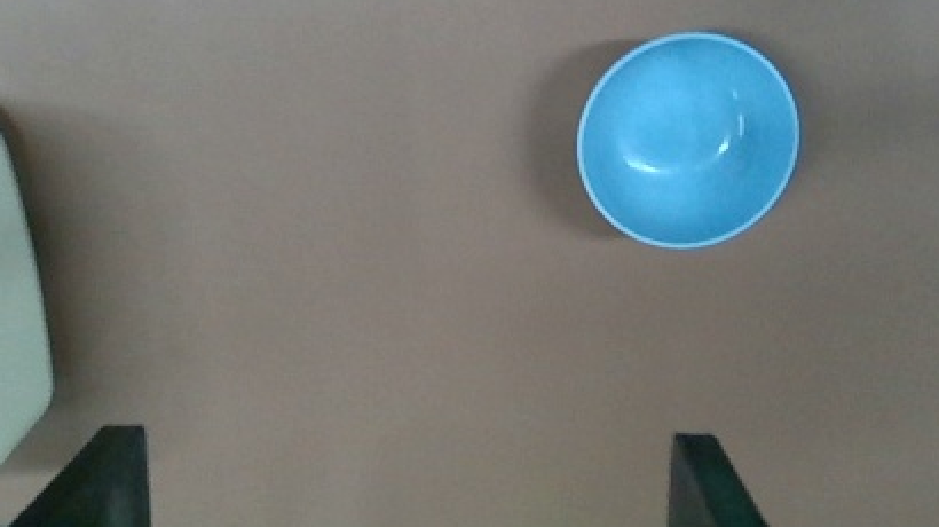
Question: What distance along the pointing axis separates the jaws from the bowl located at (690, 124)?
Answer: About 41.8 cm

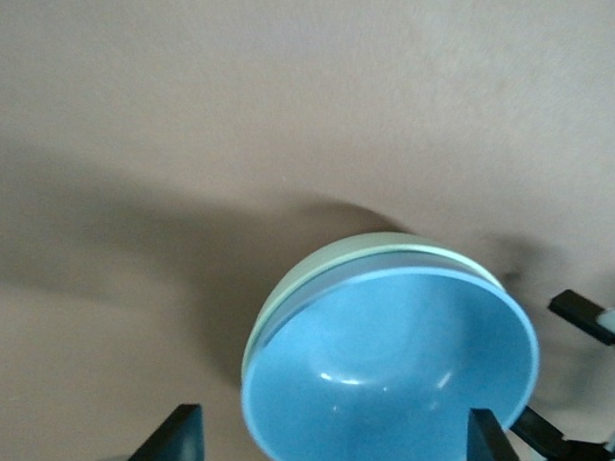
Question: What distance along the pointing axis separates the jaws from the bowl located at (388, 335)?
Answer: About 9.0 cm

